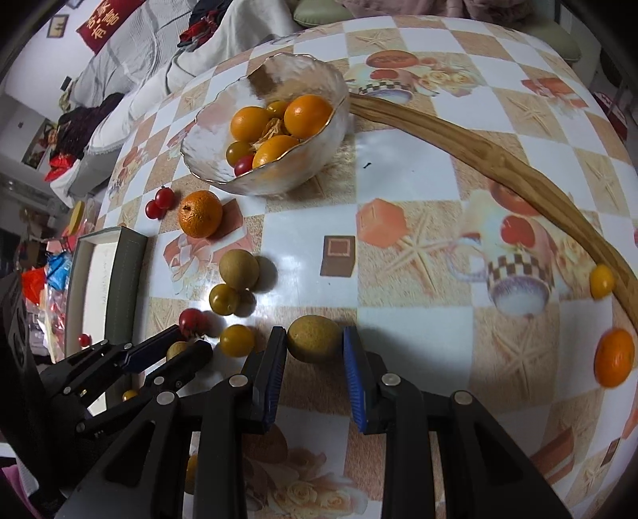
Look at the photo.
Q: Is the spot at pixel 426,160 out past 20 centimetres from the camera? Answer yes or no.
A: no
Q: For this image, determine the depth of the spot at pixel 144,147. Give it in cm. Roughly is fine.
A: 29 centimetres
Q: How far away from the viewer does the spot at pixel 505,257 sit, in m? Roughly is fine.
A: 0.11 metres
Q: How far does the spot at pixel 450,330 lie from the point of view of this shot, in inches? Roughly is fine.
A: 4 inches
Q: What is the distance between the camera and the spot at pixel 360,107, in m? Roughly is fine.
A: 0.15 metres
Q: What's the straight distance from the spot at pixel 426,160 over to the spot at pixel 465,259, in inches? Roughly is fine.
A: 3 inches
